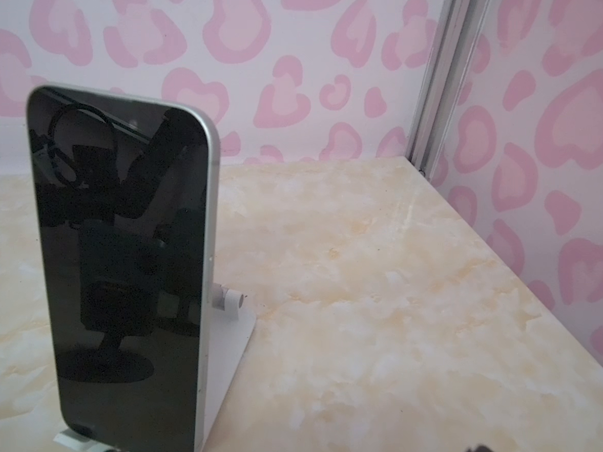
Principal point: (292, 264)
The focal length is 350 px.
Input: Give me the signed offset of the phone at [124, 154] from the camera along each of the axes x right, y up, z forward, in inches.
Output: (-2.2, 1.5, 4.6)
